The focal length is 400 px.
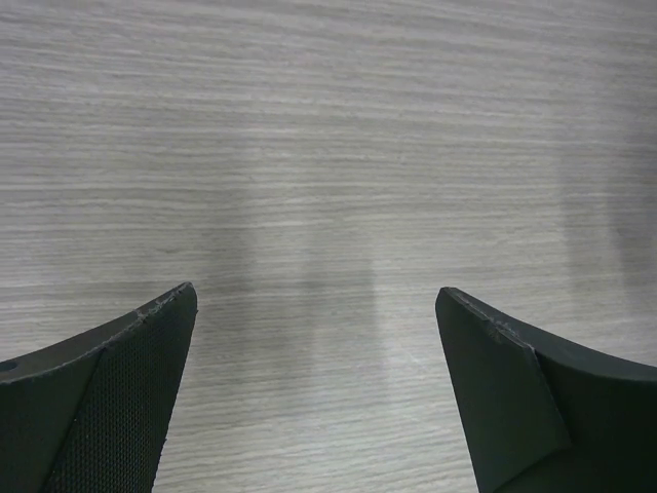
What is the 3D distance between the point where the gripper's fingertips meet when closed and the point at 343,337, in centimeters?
7.0

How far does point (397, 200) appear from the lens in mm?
229

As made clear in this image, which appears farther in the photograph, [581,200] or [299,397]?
[581,200]

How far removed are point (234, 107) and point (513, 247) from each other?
181 mm

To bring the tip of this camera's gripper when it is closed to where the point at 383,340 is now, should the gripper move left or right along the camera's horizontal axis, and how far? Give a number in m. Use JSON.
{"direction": "right", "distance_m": 0.033}

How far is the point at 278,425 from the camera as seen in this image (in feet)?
0.657

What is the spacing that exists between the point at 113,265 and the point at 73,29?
4.70 inches

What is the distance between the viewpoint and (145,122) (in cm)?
20.1

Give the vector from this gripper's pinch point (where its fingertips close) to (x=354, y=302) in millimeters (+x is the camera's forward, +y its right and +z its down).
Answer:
(67, 17, 11)

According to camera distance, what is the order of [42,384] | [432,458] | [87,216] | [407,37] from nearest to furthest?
[42,384] → [87,216] → [432,458] → [407,37]

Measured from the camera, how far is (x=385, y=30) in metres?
0.239

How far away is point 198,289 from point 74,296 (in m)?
0.055

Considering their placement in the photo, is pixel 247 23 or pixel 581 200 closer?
pixel 247 23

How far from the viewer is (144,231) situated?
0.640ft

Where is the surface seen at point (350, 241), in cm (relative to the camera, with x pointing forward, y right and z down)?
(21.9, 1.1, -0.4)

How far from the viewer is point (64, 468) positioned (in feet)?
0.241

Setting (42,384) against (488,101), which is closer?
(42,384)

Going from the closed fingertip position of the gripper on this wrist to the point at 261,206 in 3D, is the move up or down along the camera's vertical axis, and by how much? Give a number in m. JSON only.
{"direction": "up", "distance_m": 0.040}

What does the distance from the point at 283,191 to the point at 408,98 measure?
9.5cm

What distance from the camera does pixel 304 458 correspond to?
7.93 inches

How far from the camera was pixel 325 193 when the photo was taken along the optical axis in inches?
8.63

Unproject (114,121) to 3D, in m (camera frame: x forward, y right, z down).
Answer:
(0.197, -0.106, -0.063)

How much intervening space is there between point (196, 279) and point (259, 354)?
4.9 cm

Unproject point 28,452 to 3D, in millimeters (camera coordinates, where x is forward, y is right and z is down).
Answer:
(65, -49, 33)

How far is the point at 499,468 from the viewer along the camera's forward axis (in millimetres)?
102

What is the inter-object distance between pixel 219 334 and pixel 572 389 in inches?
6.33

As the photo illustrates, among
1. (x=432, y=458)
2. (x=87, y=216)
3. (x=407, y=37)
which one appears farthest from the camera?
(x=407, y=37)
